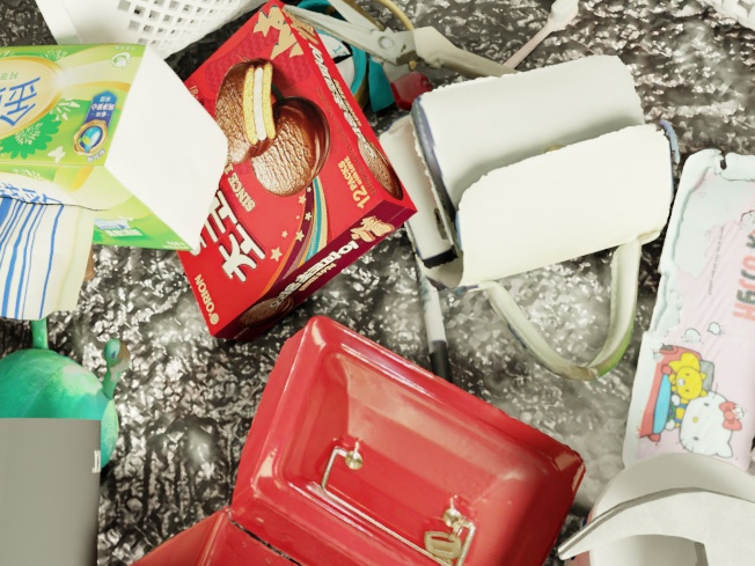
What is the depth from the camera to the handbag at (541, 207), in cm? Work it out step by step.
Opposite edges: (576, 59), (576, 380)
Physical size across the line of sight ≈ 18.0 cm
Size in the image = 380 − 59 = 321 px
Focal length ≈ 1060 px
Distance from the camera = focal length × physical size ÷ size in the image = 1060 × 18.0 ÷ 321 = 59.4 cm
